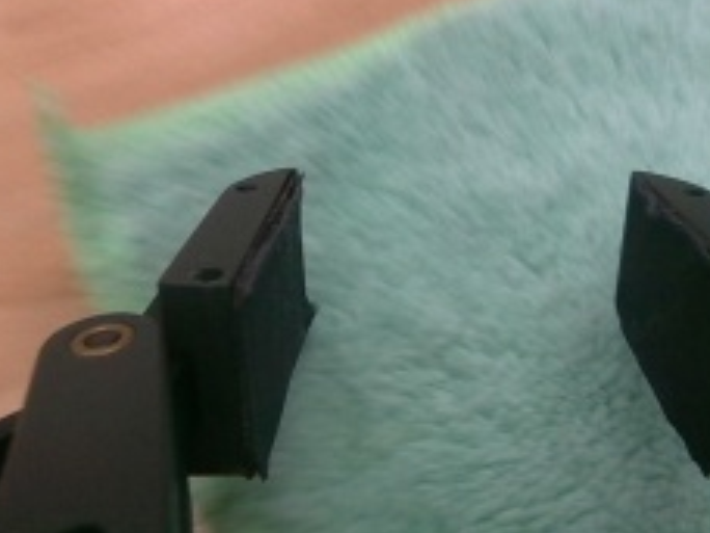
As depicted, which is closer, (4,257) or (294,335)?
(294,335)

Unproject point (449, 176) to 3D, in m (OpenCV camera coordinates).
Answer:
(0.018, -0.017, 0.127)

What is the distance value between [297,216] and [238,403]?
0.03 meters

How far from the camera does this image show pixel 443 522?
0.337ft

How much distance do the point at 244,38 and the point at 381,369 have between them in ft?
0.25

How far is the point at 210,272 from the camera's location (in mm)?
77

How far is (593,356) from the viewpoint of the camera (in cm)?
11.3

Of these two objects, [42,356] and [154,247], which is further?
[154,247]

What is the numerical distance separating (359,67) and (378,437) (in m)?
0.07

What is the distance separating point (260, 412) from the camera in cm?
8.0

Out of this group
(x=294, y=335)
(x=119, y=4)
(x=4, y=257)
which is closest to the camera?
(x=294, y=335)

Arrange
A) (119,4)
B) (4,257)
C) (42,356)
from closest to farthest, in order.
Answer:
(42,356) < (4,257) < (119,4)

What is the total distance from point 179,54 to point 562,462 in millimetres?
106

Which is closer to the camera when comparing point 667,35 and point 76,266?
point 76,266

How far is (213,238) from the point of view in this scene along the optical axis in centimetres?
8.3

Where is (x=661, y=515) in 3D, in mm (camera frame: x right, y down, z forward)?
(47, 38, 102)

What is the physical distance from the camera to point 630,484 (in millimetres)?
104

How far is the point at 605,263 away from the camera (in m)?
0.12

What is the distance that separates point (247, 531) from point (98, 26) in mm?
105

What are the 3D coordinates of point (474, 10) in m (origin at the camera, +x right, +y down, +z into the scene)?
(0.026, -0.056, 0.143)

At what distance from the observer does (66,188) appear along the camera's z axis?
0.12m

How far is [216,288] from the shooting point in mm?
73
